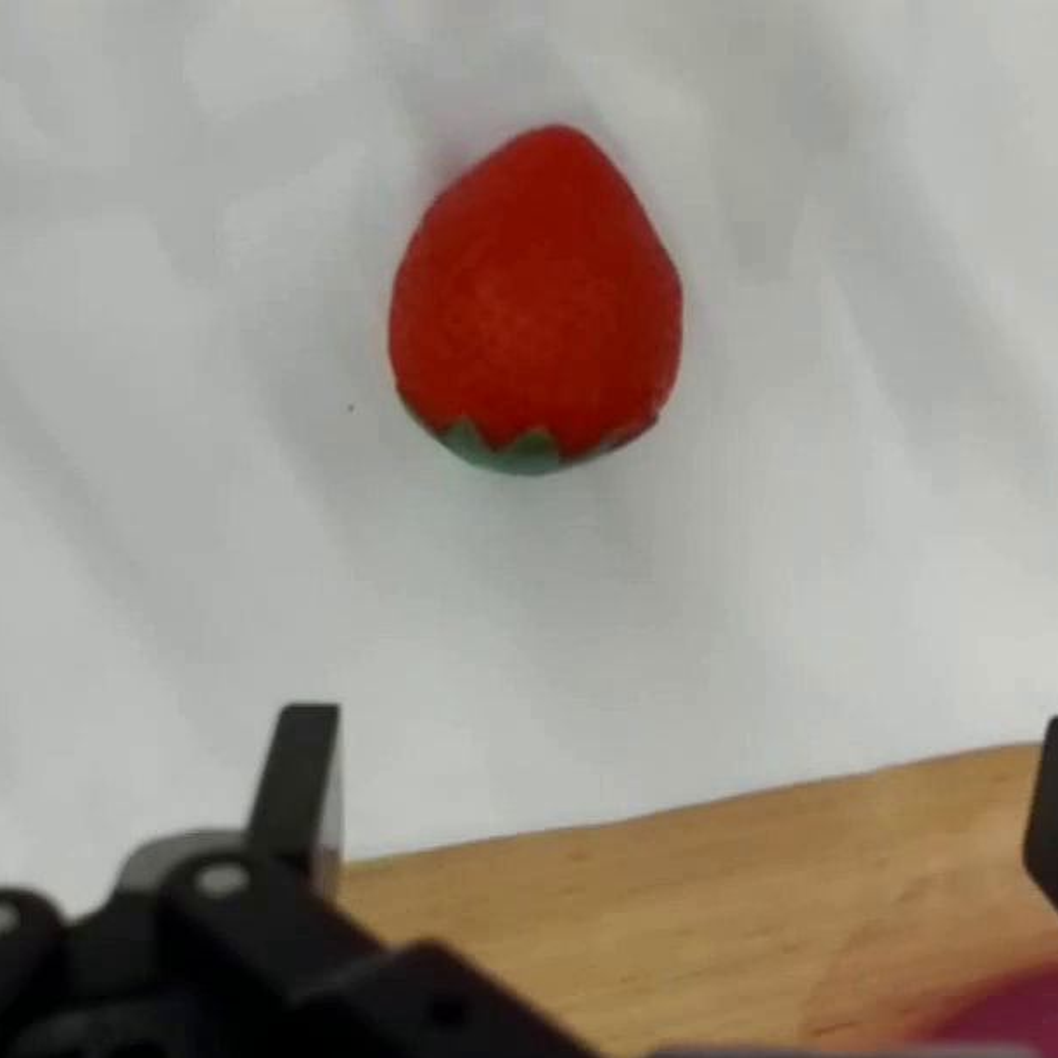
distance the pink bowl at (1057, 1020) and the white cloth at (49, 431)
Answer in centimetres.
25.8 cm
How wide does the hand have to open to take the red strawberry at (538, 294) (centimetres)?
Around 4.5 cm across.
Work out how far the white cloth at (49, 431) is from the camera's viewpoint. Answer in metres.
It's roughly 0.223 m from the lens.
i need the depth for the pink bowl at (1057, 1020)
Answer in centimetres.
Roughly 29.7 cm.
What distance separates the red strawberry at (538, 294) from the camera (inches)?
That's 7.1 in.
